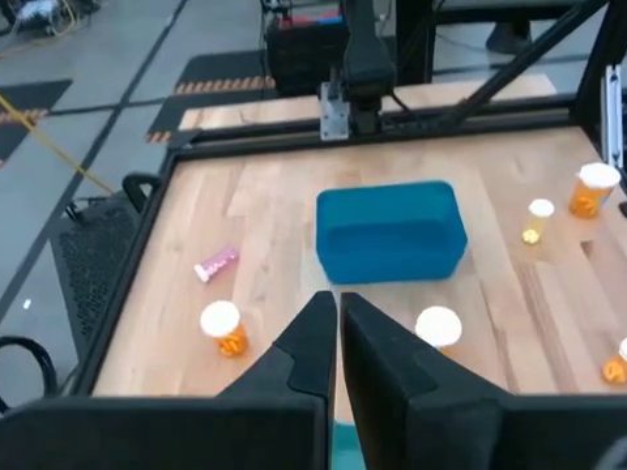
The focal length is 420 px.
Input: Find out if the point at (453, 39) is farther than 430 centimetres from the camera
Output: Nope.
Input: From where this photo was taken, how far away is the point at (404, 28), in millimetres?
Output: That's 1018 millimetres.
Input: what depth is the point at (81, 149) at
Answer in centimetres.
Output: Looks like 241.8 centimetres.
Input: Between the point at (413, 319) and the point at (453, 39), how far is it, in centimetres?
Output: 275.3 centimetres
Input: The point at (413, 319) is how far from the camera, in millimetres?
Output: Approximately 524 millimetres.
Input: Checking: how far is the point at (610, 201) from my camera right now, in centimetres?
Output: 61.0 centimetres.
